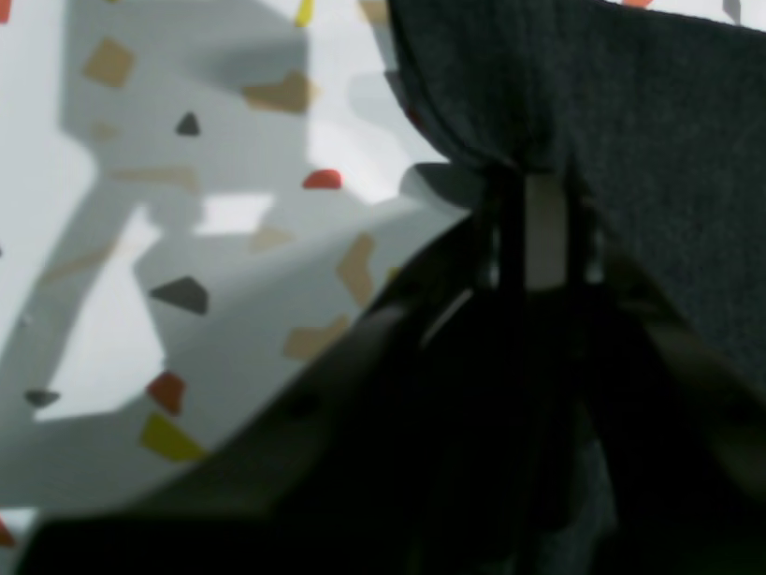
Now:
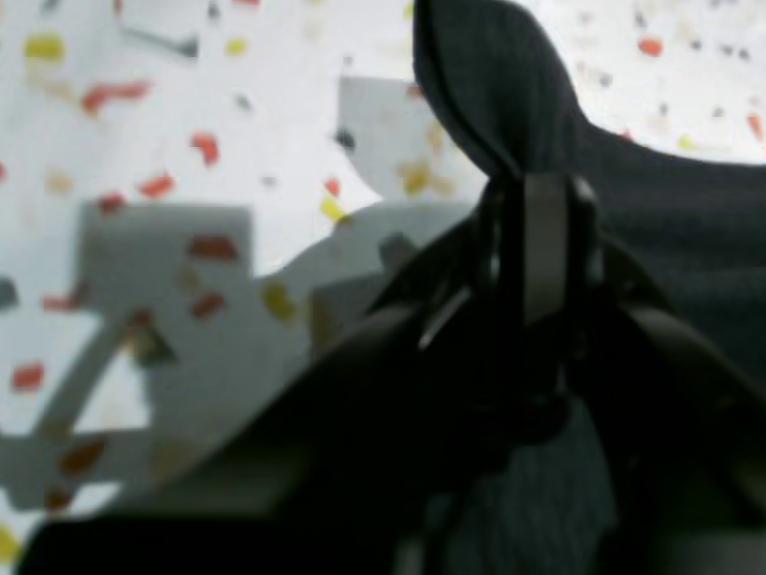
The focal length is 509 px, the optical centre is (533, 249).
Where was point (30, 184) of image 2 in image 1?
out of view
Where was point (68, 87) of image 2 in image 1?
out of view
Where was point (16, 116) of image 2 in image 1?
out of view
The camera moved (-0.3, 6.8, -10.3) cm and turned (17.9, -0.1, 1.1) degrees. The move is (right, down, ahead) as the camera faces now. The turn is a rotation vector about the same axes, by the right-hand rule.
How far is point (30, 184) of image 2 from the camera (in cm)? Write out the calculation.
Same point in image 1: out of view, so can't triangulate
Depth ≈ 15.7 cm
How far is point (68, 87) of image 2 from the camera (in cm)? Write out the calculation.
Same point in image 1: out of view, so can't triangulate
Depth ≈ 17.1 cm
